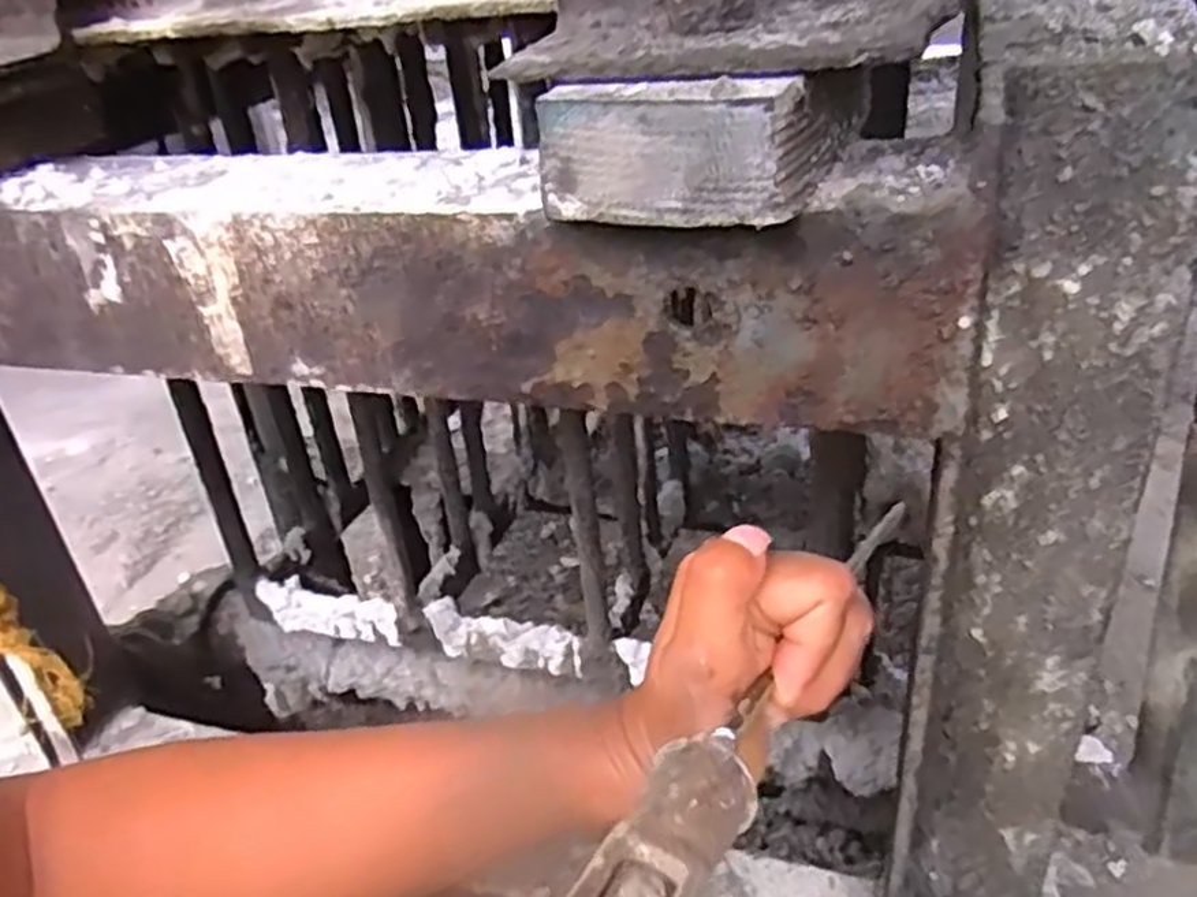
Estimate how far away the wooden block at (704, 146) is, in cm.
23.3
